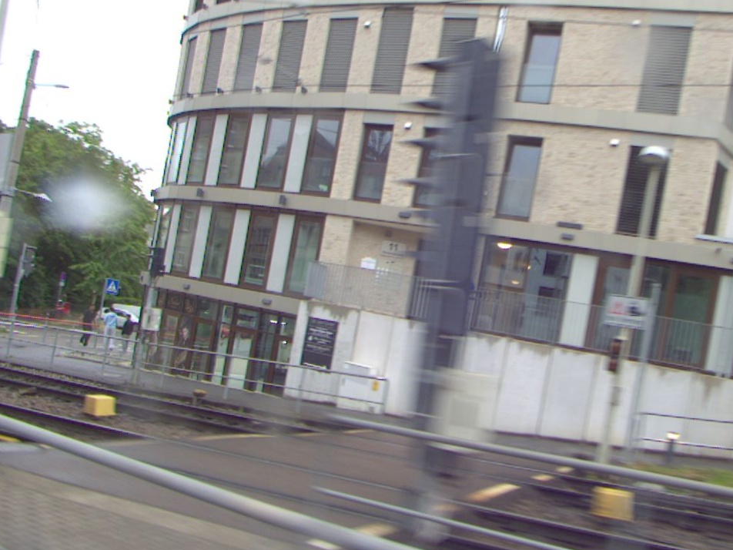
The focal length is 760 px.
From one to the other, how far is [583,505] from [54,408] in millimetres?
8788

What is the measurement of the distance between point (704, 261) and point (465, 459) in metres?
14.5

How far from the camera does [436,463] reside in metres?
4.80

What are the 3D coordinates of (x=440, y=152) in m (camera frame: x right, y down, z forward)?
(0.50, -0.78, 5.13)

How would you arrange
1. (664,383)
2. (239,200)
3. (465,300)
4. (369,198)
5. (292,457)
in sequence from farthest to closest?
(239,200) → (369,198) → (664,383) → (292,457) → (465,300)

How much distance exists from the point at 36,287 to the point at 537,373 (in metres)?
47.3

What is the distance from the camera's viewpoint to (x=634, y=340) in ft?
57.8

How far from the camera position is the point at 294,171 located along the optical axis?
23.0m

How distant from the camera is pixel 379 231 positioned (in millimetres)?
21606

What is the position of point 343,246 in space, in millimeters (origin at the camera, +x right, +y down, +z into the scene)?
(-597, -745, 21458)

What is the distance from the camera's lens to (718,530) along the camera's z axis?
331 inches

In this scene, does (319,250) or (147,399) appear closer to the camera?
(147,399)

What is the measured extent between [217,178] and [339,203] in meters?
5.32

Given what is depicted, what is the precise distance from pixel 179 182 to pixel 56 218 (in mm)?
28091

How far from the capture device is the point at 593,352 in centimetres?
1800

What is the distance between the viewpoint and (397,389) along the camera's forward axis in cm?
1787

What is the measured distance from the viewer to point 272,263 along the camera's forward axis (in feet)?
75.1

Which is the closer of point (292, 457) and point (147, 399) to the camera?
point (292, 457)

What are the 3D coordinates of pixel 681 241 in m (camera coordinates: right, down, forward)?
(7.47, -0.78, 17.46)

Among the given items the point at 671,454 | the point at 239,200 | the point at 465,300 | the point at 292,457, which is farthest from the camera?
the point at 239,200

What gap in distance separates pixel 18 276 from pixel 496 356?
37.8 meters

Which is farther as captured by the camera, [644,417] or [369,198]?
[369,198]

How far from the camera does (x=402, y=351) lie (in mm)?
17926
